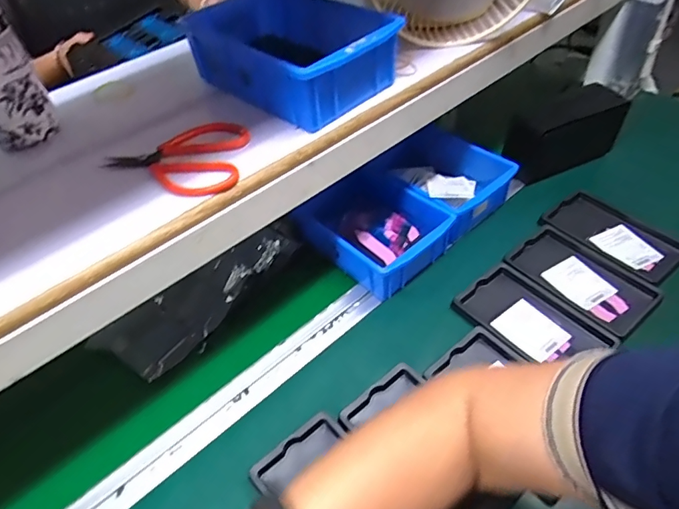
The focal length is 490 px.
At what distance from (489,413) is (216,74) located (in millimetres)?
411

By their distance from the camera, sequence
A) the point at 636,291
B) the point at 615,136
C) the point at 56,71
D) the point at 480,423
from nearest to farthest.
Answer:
the point at 480,423
the point at 636,291
the point at 615,136
the point at 56,71

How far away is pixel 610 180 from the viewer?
2.635 feet

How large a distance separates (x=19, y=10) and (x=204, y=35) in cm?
64.3

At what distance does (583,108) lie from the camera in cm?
67.9

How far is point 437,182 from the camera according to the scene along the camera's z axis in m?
0.662

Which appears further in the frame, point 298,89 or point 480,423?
point 298,89

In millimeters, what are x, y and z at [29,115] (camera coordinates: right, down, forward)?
(-284, -127, 448)

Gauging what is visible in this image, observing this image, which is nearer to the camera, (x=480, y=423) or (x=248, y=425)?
(x=480, y=423)

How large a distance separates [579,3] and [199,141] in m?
0.536

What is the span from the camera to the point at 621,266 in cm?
58.4

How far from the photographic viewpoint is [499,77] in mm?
604

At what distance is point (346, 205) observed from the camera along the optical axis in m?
0.646

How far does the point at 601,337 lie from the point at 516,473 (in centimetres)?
26.9

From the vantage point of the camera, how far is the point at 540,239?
63.1 cm

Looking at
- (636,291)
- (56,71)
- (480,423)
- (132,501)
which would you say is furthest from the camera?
(56,71)

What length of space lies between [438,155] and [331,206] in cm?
20.4

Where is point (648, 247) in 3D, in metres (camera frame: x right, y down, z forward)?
(0.389, -0.009, 0.606)

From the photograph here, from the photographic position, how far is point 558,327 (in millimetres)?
540

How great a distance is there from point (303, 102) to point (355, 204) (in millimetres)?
239

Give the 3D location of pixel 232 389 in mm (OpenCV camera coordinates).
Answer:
(-116, 147, 529)

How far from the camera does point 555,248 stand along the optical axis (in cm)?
61.9

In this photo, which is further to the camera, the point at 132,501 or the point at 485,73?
the point at 485,73
